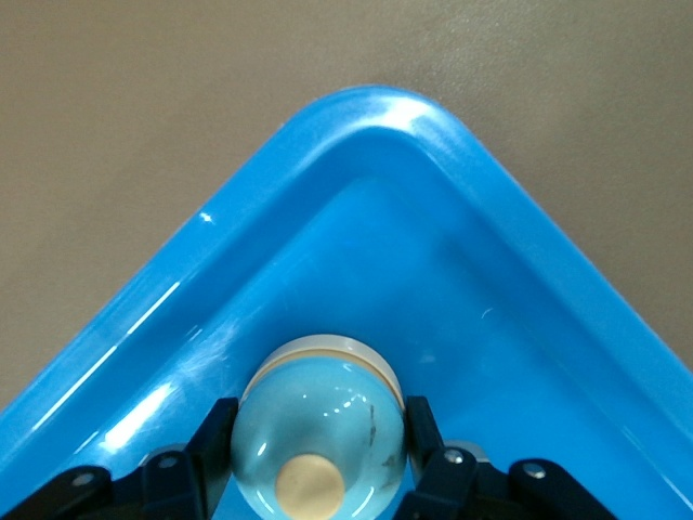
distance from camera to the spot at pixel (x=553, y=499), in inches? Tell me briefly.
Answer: The spot at pixel (x=553, y=499) sits 3.7 in from the camera.
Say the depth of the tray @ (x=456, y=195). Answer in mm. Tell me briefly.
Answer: The camera sees the tray @ (x=456, y=195) at a depth of 130 mm.
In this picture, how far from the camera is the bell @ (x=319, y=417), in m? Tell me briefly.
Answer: The camera sees the bell @ (x=319, y=417) at a depth of 0.122 m.
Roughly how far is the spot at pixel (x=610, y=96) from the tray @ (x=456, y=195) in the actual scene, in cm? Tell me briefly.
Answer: distance from the spot at pixel (x=610, y=96) to the tray @ (x=456, y=195) is roughly 7.7 cm
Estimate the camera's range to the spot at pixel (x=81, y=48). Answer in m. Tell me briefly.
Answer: Looking through the camera, the spot at pixel (x=81, y=48) is about 0.156 m away.
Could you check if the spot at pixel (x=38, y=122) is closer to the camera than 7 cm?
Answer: No.
